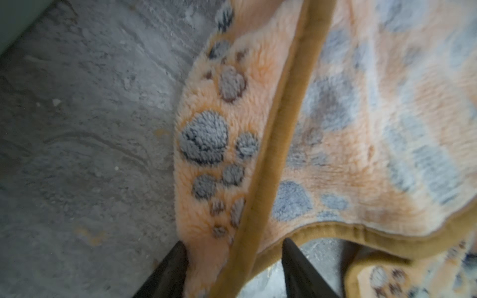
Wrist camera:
1. Distance and direction, both horizontal and vertical, from the gripper's aim to the fluffy peach paw-print towel at pixel <403, 173>? In m, please.
right 0.081, then up 0.045
